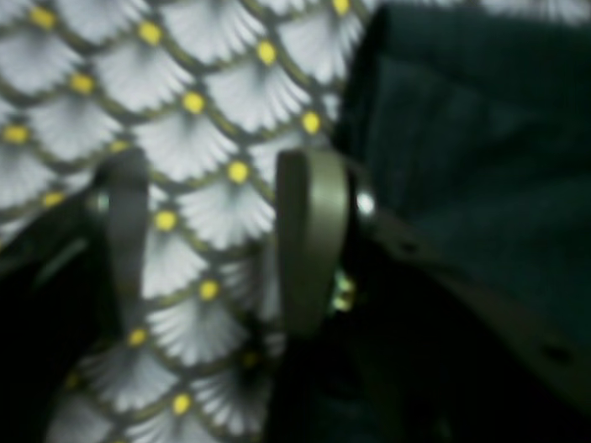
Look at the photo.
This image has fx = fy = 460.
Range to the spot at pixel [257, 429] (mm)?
About 152 millimeters.
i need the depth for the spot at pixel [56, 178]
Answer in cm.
About 14.0 centimeters from the camera.
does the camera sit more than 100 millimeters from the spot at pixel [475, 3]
yep
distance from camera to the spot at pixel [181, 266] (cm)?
I'd say 14.6 centimeters.
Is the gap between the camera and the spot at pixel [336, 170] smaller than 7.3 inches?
yep
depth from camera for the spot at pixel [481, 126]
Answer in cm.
Looks like 14.9 centimeters.
